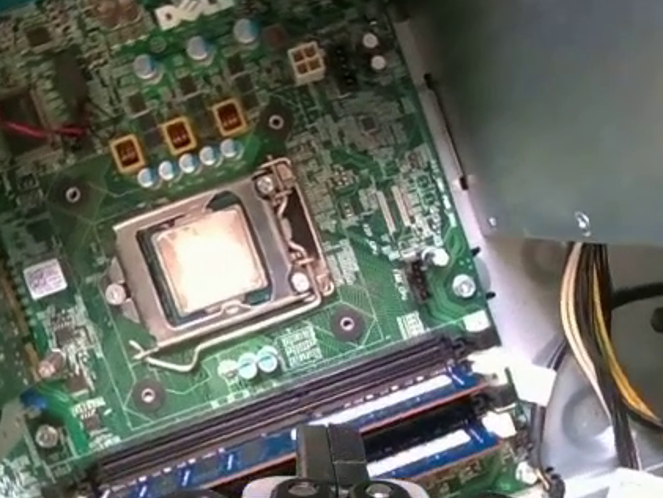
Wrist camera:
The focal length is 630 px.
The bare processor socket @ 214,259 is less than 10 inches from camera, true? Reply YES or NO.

YES

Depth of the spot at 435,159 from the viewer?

around 8.8 inches

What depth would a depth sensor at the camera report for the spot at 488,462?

around 9.1 inches

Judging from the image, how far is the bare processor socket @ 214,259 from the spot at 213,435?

around 2.4 inches

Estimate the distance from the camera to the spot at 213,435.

around 8.4 inches

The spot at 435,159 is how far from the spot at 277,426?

around 4.2 inches

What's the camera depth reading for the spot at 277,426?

around 8.4 inches

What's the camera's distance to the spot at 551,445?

around 9.6 inches

